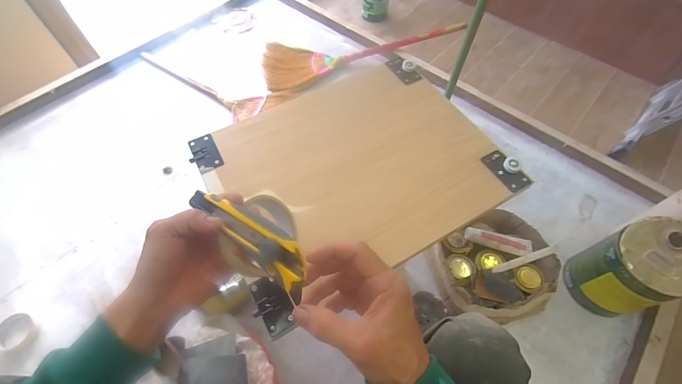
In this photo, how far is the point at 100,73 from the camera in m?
1.210

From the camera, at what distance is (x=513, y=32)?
6.575 feet

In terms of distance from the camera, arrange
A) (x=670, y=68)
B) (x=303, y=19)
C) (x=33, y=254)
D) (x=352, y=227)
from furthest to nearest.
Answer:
(x=670, y=68) > (x=303, y=19) > (x=33, y=254) > (x=352, y=227)

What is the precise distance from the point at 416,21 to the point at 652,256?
197.2 centimetres

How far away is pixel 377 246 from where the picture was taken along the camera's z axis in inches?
20.28

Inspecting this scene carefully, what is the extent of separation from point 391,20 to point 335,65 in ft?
3.723

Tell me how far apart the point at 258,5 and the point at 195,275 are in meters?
1.505

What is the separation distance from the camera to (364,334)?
236 mm

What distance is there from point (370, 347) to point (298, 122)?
0.507 metres

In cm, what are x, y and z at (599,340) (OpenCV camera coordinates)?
(61.6, 35.4, 77.2)

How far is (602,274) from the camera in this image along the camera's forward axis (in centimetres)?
72.0

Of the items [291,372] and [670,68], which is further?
[670,68]

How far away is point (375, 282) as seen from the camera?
0.264 metres

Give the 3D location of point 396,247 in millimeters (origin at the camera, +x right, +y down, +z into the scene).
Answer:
(88, 88, 514)

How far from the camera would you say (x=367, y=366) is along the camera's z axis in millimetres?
233

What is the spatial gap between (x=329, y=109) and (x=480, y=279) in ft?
1.634

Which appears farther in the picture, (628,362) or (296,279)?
(628,362)

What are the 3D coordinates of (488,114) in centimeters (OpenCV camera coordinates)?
(51.4, -27.1, 113.2)

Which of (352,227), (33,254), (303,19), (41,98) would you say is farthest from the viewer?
(303,19)

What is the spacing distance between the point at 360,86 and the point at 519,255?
0.541 metres

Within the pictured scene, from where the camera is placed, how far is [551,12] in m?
1.985

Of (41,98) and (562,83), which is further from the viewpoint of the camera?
(562,83)

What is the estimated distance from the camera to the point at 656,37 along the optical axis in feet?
5.527
